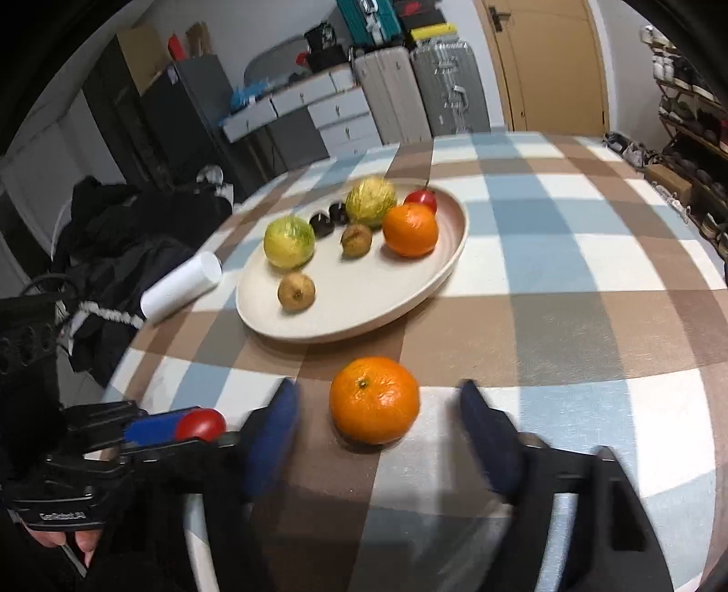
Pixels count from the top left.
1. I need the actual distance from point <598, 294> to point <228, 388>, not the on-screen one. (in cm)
26.6 centimetres.
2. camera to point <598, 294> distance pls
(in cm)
13.8 centimetres.
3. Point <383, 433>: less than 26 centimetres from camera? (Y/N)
Y.
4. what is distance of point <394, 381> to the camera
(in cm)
11.5 centimetres.
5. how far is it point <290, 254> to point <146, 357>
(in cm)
24.1 centimetres.
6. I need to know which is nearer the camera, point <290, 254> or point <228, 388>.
Point <228, 388>.
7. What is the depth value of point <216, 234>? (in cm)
44.6 centimetres.
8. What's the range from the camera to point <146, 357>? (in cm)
25.8 centimetres.
